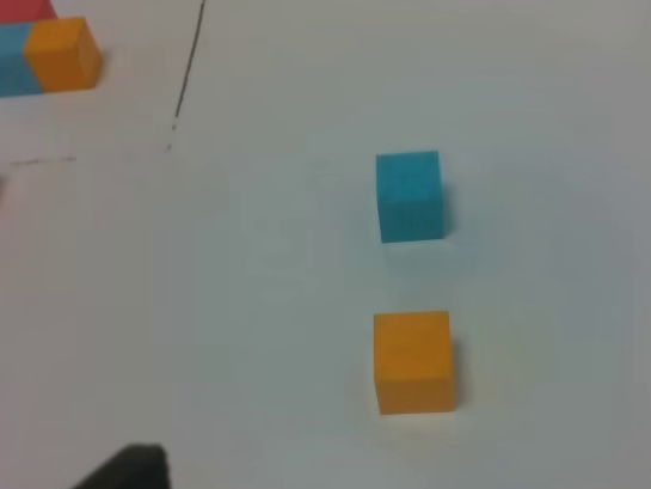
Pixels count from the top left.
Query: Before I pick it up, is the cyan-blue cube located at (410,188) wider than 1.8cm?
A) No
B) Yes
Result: B
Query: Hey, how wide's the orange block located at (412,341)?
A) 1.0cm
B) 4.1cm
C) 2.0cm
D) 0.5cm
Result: B
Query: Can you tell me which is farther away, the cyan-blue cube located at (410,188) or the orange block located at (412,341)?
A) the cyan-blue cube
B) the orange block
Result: A
